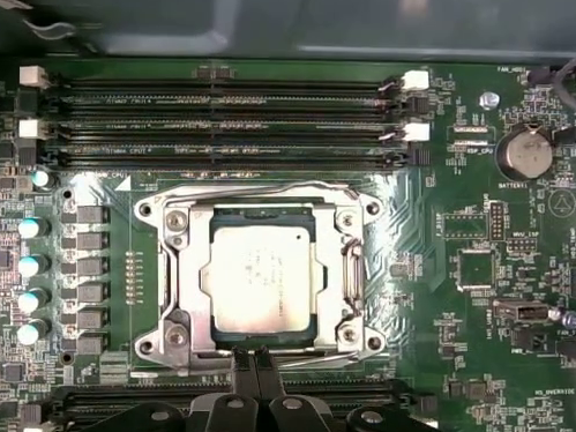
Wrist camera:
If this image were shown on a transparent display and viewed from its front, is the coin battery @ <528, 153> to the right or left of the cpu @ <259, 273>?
right
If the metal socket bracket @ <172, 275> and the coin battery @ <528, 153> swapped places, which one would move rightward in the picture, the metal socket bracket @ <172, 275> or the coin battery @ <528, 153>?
the metal socket bracket
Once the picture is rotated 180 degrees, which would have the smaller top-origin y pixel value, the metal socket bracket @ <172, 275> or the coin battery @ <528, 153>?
the metal socket bracket
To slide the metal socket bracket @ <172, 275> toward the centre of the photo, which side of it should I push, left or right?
left
